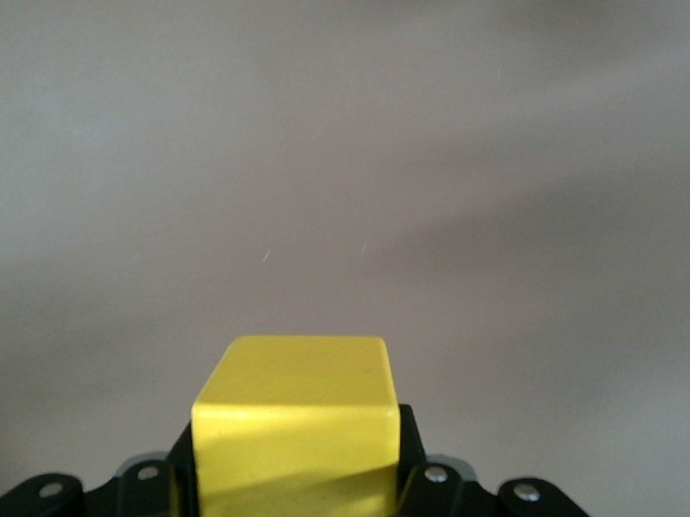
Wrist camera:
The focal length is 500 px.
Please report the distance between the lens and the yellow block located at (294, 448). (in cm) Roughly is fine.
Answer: I'd say 12 cm.
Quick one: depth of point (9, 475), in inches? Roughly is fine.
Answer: Depth: 22 in.
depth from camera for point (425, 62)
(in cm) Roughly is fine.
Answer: 46 cm or so.
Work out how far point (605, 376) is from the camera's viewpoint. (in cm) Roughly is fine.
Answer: About 57 cm.
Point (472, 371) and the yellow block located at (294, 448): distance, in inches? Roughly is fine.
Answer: Around 18 in, point to point.
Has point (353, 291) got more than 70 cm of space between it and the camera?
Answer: no
